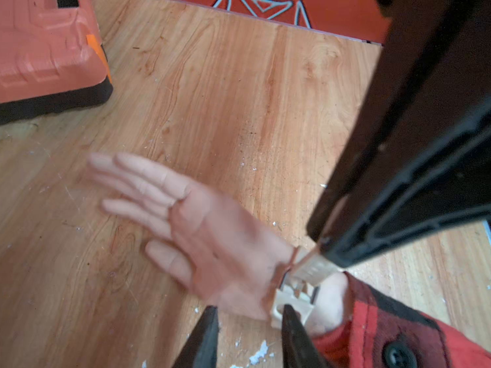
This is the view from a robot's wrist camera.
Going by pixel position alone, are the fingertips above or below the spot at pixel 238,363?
above
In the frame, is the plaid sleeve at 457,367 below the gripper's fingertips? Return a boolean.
true
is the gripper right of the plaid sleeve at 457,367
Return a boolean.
false
